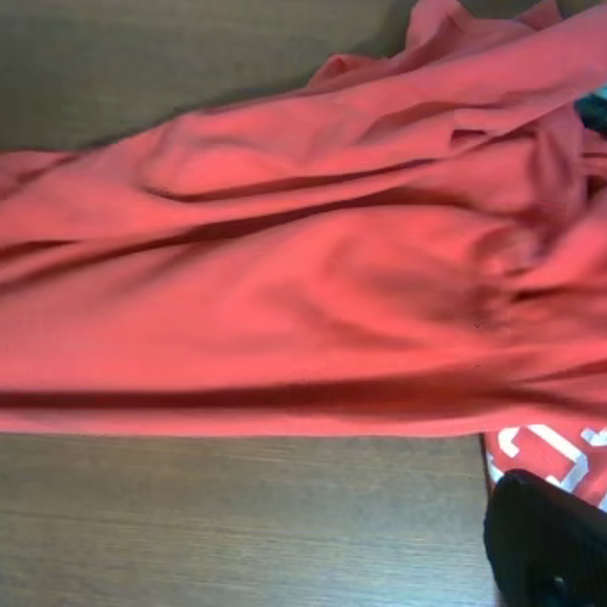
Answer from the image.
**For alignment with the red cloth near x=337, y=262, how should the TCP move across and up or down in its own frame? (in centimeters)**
6.9 cm to the right / 6.2 cm down

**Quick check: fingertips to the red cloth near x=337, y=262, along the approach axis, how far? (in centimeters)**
around 26.4 cm

